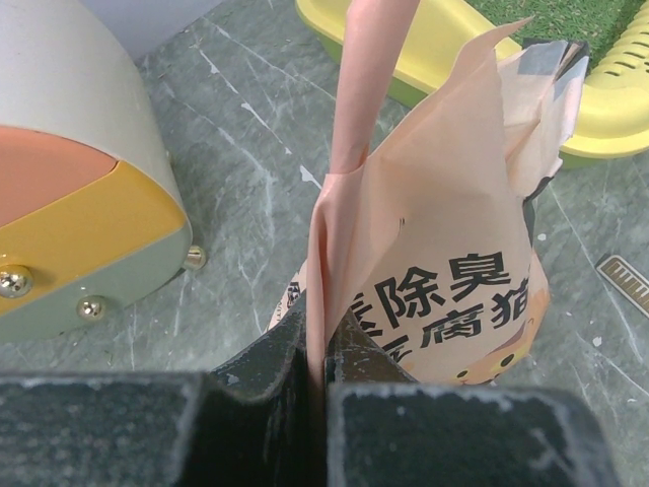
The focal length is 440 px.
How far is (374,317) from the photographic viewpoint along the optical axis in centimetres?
15.4

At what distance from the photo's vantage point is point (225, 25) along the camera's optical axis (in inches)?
21.68

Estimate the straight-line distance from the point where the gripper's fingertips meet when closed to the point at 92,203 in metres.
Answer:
0.203

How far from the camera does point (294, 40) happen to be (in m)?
0.518

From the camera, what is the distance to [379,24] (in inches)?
3.02

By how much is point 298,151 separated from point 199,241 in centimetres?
13.7

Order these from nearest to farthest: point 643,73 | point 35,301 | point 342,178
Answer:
point 342,178 → point 643,73 → point 35,301

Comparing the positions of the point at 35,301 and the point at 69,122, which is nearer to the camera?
the point at 69,122

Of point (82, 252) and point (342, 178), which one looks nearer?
point (342, 178)

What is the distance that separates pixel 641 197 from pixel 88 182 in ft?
1.406

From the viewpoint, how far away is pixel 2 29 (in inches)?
10.41

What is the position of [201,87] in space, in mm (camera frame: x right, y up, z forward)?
(-144, 183, 520)

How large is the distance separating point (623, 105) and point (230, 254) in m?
0.346

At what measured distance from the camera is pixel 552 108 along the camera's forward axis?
0.476ft

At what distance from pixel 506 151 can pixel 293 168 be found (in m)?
0.319

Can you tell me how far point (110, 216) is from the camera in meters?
0.298

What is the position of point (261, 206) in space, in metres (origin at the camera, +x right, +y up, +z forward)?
(-0.063, 0.037, 0.443)

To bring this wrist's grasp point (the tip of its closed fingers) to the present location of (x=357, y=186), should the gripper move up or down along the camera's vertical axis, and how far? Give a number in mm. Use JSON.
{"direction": "up", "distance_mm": 30}

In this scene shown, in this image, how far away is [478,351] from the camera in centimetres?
19.6

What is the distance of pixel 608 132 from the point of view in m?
0.302

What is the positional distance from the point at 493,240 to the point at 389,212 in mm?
47

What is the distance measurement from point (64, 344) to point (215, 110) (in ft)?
0.948

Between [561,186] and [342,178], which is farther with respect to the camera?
[561,186]

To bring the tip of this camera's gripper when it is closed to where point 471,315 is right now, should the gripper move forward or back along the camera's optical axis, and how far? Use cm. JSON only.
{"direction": "forward", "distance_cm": 2.3}

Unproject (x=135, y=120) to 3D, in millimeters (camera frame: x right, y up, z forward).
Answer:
(-137, 90, 324)

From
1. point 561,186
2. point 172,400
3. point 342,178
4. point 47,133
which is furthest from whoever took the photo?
point 561,186

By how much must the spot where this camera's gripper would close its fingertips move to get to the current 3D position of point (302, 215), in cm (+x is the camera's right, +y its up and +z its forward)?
(-2.1, 4.5, 28.0)
